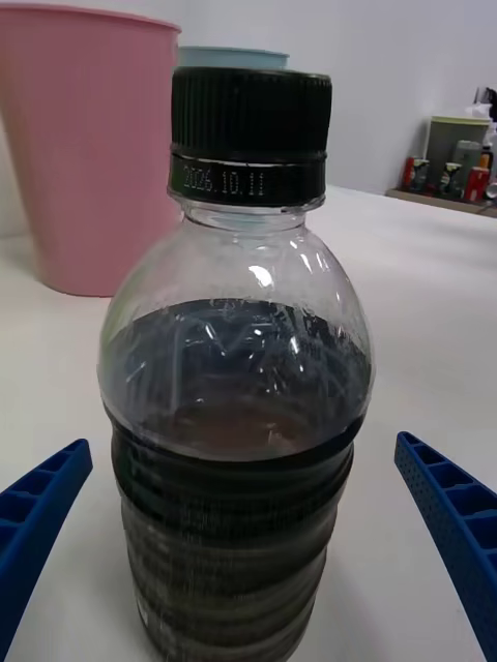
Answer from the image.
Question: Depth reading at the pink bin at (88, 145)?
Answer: Around 32.8 cm

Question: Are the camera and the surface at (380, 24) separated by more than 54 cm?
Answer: Yes

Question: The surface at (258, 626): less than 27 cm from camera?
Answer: Yes

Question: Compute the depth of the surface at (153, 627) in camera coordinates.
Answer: Around 13.5 cm

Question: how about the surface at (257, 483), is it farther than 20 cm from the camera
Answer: No

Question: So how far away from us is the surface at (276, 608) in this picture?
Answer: Around 11.7 cm

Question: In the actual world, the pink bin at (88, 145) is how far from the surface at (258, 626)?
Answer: Around 34.4 cm

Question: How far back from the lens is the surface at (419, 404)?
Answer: Around 27.5 cm

